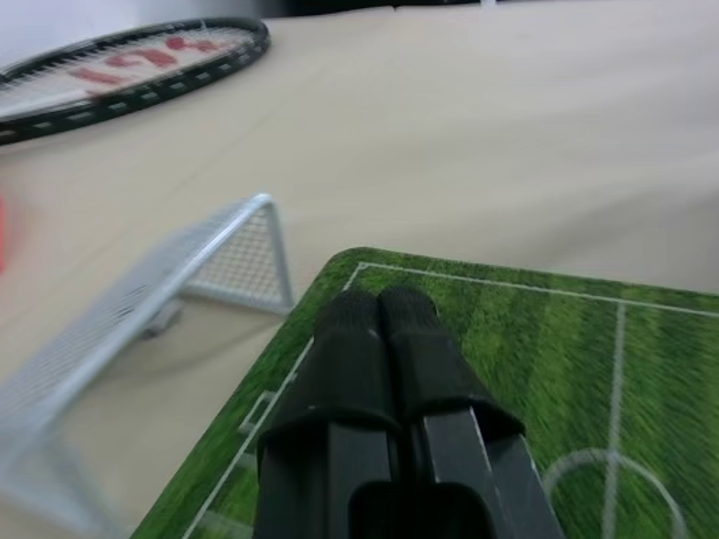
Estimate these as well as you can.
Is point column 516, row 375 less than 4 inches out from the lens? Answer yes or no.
No

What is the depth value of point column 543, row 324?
The estimated depth of point column 543, row 324 from the camera is 178 millimeters.

